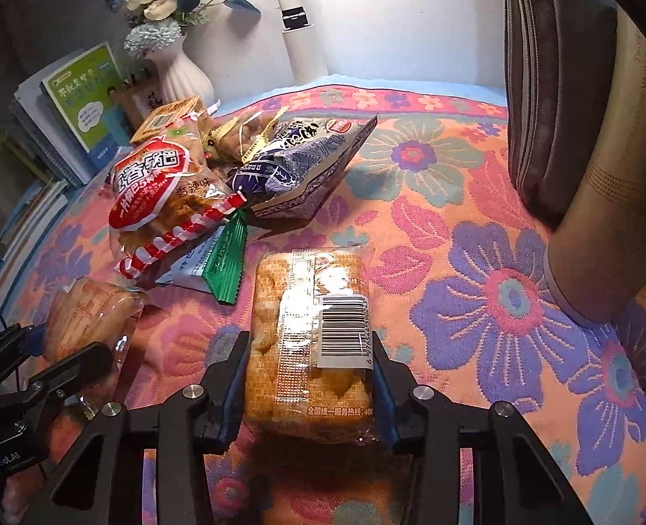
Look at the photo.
Input: Along the viewing direction, how far away is the biscuit pack at <86, 312>, in cm?
Output: 10.9
Input: How far does the camera sit from pixel <454, 382>, in cm?
Output: 11.3
Input: please estimate depth for pixel <374, 312>
Measure in cm.
Output: 14.7
